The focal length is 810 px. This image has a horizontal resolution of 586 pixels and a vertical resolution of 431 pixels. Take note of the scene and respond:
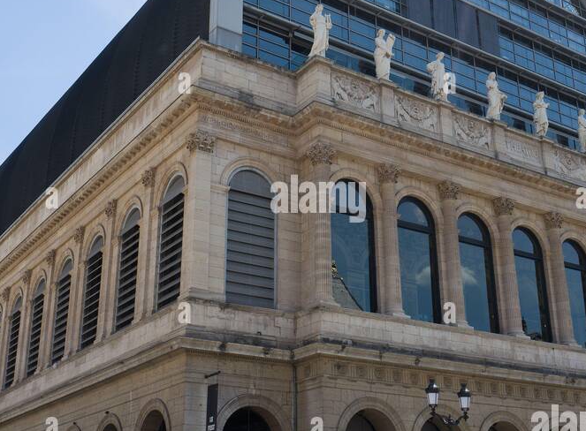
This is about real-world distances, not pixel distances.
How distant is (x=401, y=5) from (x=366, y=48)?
371 centimetres

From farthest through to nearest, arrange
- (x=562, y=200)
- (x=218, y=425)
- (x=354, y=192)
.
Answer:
(x=562, y=200) → (x=354, y=192) → (x=218, y=425)

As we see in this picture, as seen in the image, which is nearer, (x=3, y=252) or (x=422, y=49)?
(x=422, y=49)

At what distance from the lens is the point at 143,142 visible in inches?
1192

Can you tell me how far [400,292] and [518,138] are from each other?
34.5 ft

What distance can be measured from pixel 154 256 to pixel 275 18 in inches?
414

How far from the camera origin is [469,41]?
125 feet

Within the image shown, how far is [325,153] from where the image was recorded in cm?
2793

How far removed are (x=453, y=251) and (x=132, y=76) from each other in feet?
51.0

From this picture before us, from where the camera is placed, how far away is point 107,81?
124 feet

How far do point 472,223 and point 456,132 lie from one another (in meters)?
3.67

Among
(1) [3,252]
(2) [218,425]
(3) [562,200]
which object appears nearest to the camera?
(2) [218,425]

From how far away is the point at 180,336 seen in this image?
24.1 metres

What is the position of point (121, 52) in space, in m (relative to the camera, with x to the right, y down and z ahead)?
(-7.79, -7.41, 37.47)

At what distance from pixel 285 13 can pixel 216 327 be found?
13879 mm

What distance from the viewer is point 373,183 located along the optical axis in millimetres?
29207

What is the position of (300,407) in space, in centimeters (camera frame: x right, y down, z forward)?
(25, 604, 2536)

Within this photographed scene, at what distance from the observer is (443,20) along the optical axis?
37.6 m

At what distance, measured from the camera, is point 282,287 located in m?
26.9

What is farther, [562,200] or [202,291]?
[562,200]

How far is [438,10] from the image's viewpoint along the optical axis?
1486 inches

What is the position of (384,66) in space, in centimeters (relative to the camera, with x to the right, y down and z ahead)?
(346, -565, 3092)

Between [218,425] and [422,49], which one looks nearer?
[218,425]
